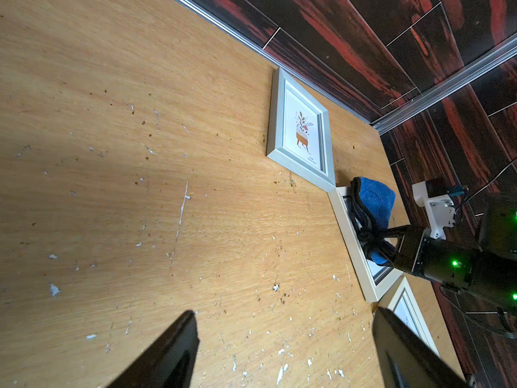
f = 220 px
whats the distance to the blue cloth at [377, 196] from the gripper fingers
Use inches. A rough figure will do. Leave out the unit.
Answer:
15
